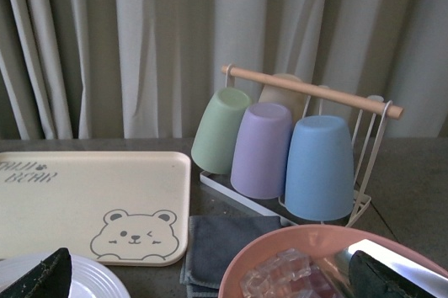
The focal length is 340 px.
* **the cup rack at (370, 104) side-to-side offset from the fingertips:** 200 millimeters to the right
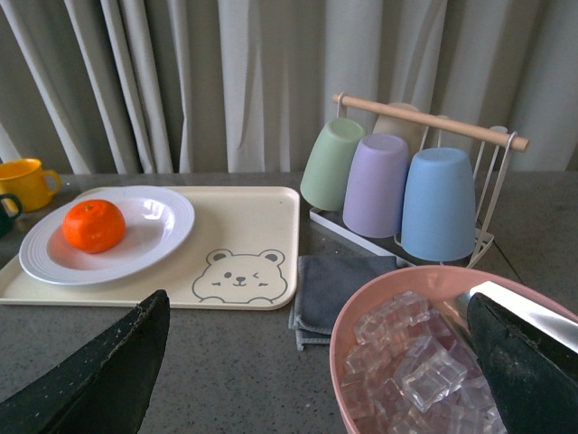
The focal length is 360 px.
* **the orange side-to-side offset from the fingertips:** 263 millimeters to the left
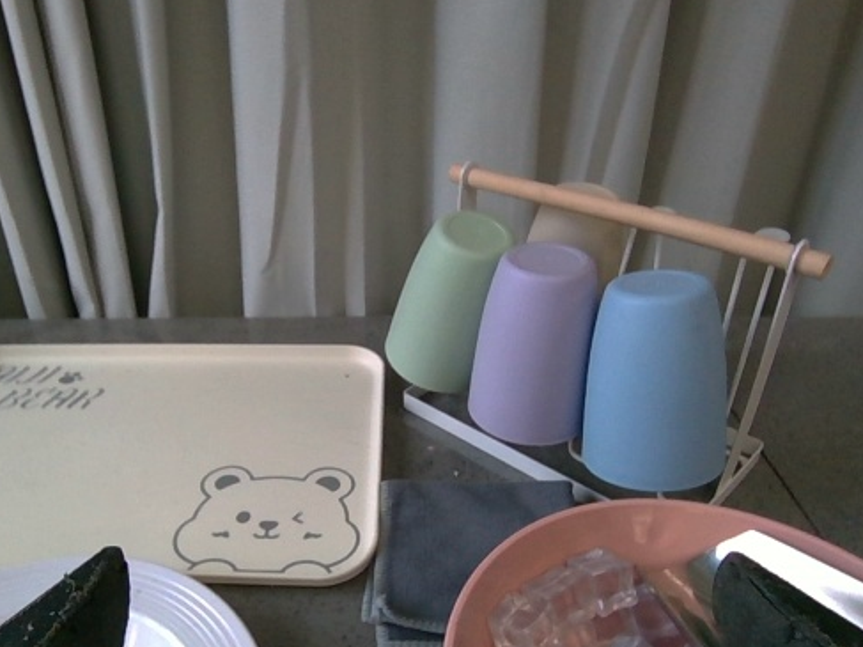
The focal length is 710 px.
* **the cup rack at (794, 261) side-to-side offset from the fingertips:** 212 millimeters to the right
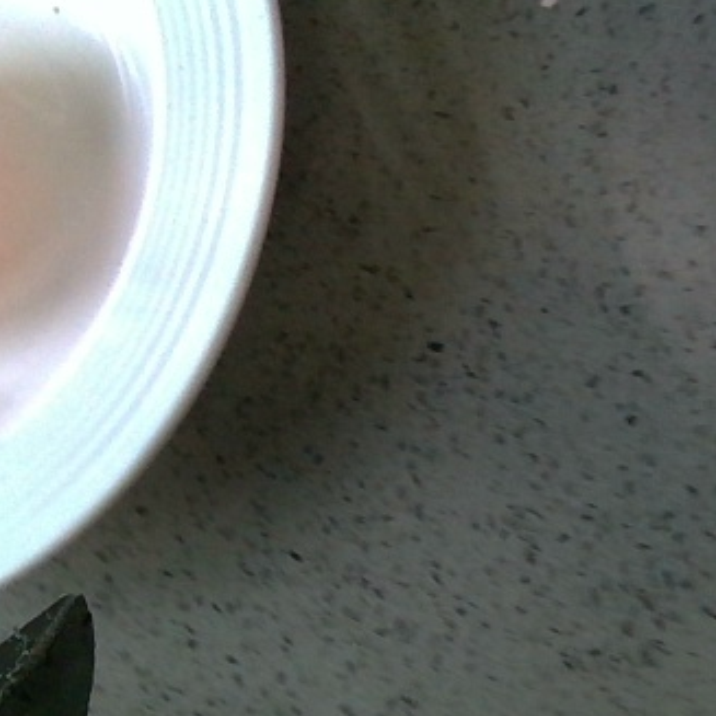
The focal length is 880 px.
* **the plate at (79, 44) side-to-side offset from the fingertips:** 83 millimeters to the left
